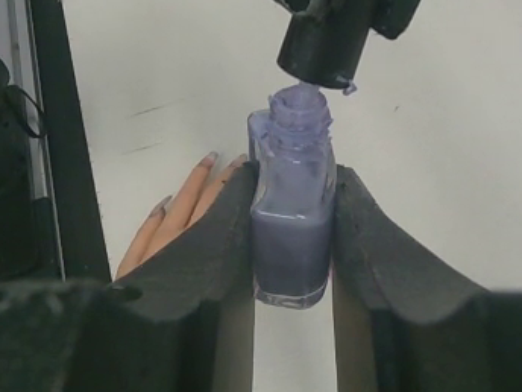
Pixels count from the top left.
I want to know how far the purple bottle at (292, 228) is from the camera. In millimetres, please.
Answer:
117 mm
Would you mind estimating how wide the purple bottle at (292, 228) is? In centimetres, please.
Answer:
1.7 cm
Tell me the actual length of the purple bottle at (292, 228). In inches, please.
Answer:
1.9 in
